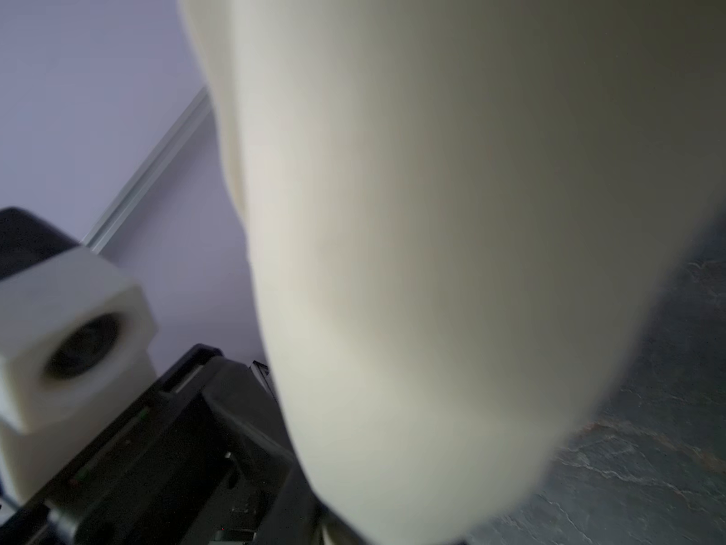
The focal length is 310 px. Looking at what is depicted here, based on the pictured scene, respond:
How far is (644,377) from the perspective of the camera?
29.3 cm

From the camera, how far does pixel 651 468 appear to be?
26.4 cm

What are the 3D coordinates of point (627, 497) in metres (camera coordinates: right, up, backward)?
(0.219, -0.174, -0.265)

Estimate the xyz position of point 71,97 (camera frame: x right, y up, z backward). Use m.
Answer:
(-0.432, 0.242, -0.434)

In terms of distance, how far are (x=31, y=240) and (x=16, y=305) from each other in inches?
0.71

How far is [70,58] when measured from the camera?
1.385 feet

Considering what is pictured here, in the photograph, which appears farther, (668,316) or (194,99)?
(194,99)

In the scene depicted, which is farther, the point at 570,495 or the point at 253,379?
the point at 570,495

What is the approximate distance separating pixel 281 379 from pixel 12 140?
0.62 metres

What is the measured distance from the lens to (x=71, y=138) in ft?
1.46

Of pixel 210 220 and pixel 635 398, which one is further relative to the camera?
pixel 210 220

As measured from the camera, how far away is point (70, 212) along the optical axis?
46.6cm

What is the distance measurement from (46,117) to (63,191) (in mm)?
98

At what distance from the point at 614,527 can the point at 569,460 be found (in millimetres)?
48

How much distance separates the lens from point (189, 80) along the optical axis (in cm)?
50.1

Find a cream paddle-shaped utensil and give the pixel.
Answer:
[434,236]

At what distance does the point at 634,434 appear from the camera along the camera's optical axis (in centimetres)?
27.9

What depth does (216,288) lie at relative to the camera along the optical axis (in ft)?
2.00
